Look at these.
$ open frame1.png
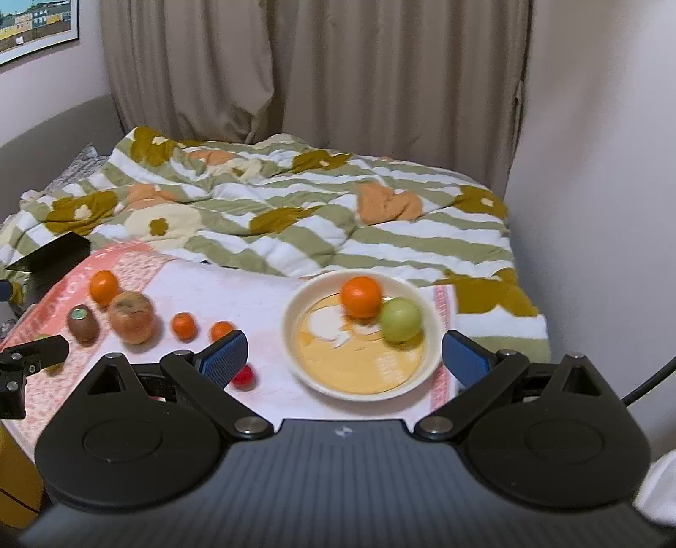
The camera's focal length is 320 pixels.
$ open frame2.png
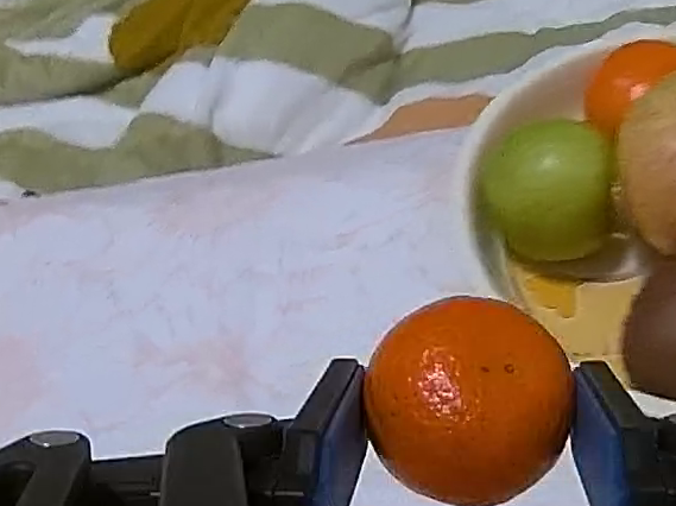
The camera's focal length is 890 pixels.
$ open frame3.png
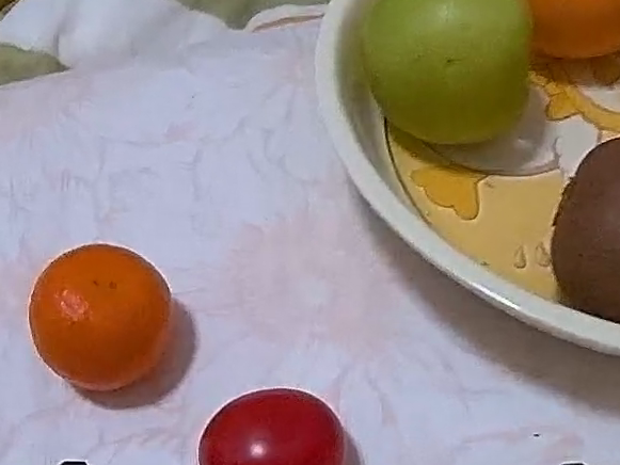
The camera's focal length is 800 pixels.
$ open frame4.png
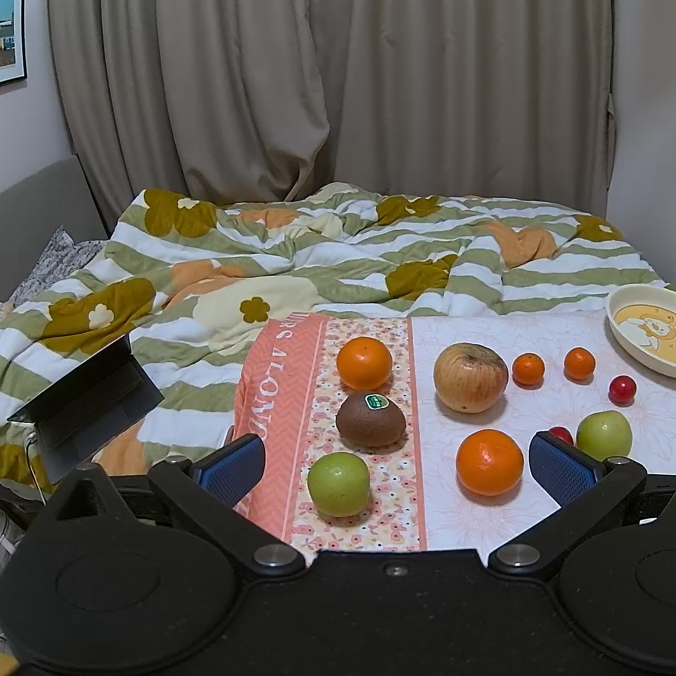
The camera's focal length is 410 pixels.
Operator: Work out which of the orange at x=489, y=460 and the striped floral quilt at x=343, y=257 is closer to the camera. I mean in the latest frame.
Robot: The orange.
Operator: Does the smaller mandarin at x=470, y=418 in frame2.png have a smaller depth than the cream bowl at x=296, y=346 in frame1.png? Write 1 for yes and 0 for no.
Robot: 1
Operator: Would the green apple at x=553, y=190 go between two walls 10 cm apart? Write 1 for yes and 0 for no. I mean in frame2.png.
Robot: 1
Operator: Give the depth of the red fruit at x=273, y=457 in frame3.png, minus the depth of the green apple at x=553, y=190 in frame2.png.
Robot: -14.6 cm.
